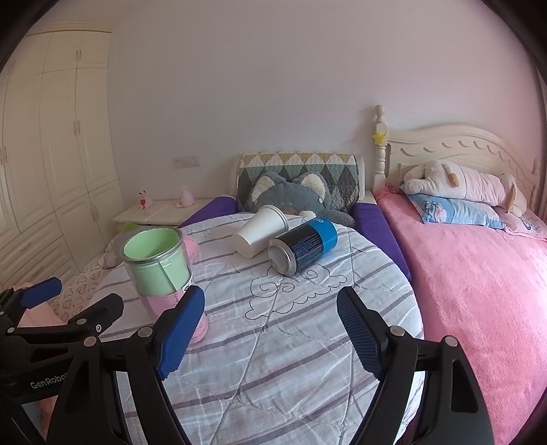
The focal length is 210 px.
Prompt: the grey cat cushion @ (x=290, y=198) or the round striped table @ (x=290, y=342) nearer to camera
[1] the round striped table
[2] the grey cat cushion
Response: [1] the round striped table

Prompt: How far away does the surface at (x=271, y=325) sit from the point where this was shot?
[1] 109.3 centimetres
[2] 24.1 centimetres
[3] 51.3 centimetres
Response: [2] 24.1 centimetres

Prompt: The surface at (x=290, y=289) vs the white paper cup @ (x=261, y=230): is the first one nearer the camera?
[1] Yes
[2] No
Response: [1] Yes

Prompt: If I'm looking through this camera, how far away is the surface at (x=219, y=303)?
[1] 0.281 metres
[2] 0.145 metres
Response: [1] 0.281 metres

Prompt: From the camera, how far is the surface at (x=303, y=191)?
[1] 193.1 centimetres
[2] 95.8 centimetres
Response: [2] 95.8 centimetres

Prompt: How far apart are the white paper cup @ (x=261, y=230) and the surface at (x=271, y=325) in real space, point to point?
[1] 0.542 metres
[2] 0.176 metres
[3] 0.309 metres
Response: [2] 0.176 metres

